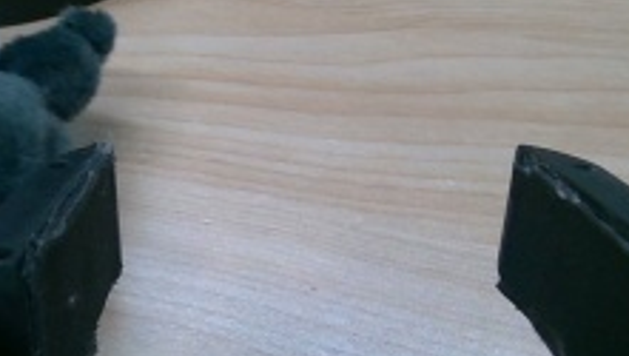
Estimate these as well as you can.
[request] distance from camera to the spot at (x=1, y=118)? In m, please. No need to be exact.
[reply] 0.11 metres
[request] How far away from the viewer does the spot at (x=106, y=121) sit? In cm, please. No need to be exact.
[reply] 17 centimetres
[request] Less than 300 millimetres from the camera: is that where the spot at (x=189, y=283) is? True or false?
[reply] true
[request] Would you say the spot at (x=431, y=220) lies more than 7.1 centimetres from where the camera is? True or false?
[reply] true
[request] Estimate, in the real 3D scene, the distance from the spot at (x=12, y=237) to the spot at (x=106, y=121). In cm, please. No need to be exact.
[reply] 11 centimetres
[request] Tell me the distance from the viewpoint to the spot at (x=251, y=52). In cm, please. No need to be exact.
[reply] 20 centimetres
